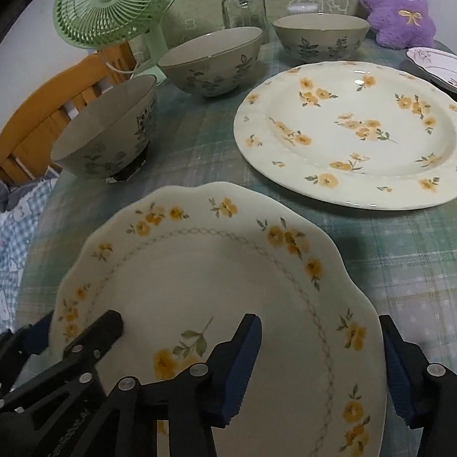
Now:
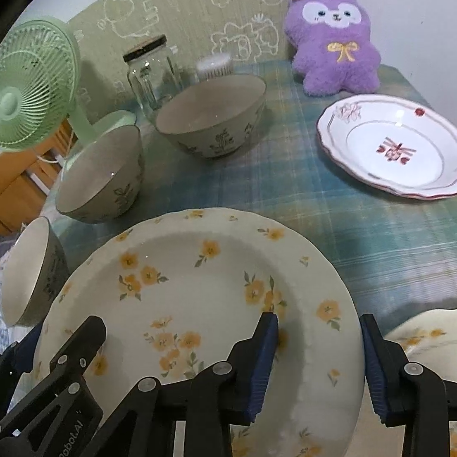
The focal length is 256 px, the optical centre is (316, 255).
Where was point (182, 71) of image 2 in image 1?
[257, 18]
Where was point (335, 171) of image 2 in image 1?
hidden
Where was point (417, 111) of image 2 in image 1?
out of view
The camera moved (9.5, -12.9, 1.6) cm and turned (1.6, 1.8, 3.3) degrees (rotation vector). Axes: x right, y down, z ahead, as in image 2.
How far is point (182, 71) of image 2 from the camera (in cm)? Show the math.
In image 1: (257, 18)
Lens distortion: too large to triangulate
Estimated depth ≈ 34.6 cm
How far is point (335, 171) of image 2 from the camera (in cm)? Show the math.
In image 1: hidden, so can't triangulate
Estimated depth ≈ 24.9 cm
